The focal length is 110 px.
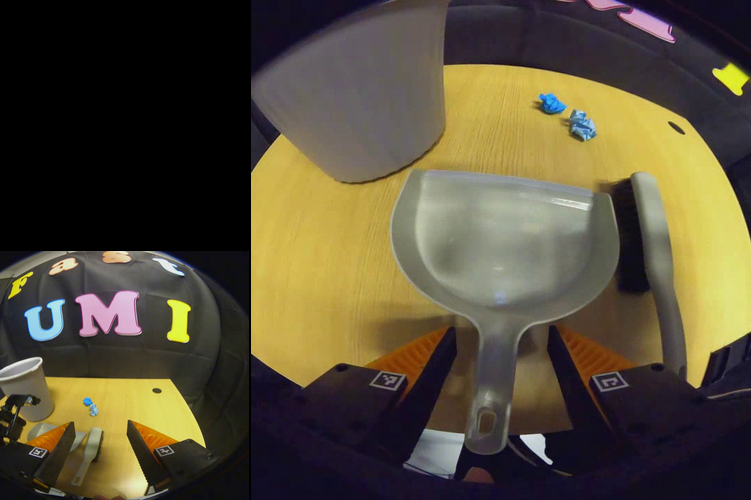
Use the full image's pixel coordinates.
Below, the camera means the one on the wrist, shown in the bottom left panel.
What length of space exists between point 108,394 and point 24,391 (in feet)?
1.338

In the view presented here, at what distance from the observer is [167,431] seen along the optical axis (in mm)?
335

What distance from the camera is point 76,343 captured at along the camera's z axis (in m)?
0.626

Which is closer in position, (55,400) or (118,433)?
(118,433)

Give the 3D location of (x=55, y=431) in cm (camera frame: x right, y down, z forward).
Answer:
(-7.4, 7.5, 9.3)

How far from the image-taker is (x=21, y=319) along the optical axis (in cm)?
46.2

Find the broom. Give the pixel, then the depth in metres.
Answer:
(91, 448), 0.233 metres

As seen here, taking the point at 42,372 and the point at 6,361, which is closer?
the point at 42,372

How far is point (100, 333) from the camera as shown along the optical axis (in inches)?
23.68

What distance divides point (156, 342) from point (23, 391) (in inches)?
28.17

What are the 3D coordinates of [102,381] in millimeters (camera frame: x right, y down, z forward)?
(-141, 48, 715)

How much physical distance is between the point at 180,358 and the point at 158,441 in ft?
2.345

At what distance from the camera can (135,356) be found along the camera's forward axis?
0.680 m

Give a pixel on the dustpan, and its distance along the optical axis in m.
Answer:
(39, 431), 0.267 m

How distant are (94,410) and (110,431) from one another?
121 millimetres

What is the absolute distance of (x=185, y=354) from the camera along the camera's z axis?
66.5 cm

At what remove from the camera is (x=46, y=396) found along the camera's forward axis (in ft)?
1.147

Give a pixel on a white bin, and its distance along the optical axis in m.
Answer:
[27,389], 0.254 m

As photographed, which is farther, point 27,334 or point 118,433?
point 27,334

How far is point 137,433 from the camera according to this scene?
10.8 centimetres
